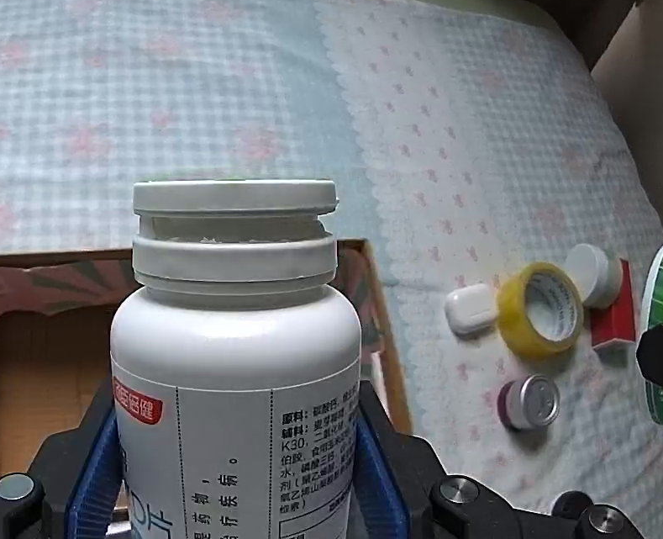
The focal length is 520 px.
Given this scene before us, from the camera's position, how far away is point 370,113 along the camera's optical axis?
566mm

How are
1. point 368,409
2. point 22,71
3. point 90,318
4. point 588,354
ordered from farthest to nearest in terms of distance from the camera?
point 588,354 > point 22,71 > point 90,318 > point 368,409

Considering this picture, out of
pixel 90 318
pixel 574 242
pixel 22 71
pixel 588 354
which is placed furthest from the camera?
pixel 574 242

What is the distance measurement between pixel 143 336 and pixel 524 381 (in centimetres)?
45.5

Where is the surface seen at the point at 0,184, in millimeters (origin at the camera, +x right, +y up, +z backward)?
(-303, 79, -403)

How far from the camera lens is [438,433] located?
459 millimetres

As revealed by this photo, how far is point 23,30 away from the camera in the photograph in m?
0.47

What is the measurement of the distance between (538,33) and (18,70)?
764mm

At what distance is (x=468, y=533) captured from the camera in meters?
0.07

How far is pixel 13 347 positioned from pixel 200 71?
342 millimetres

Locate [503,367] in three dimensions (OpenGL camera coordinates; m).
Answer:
(0.179, -0.099, -0.506)

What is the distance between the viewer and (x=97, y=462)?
0.08 m

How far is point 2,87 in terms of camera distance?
1.437ft

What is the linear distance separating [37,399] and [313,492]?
0.35 m

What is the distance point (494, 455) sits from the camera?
46.7cm

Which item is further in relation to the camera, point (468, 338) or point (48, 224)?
point (468, 338)

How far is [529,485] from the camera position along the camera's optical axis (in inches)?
18.33

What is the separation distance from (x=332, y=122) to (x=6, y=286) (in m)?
0.37

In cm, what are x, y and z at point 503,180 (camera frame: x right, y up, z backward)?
(21.0, 10.4, -59.5)

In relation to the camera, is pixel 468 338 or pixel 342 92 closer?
pixel 468 338

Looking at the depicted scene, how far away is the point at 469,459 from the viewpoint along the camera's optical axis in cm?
45.8

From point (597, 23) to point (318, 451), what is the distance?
3.438ft

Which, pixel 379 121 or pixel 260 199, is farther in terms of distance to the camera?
pixel 379 121
